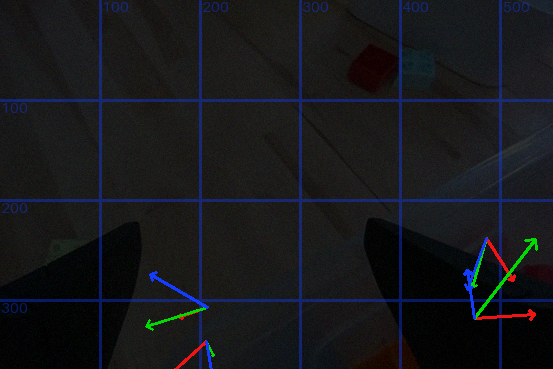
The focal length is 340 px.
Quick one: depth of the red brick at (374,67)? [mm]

302 millimeters

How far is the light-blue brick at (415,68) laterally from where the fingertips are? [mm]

right: 157 millimeters

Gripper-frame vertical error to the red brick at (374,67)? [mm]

up: 48 millimeters

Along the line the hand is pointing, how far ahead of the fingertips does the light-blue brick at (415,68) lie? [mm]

223 millimeters

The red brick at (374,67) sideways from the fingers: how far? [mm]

right: 120 millimeters

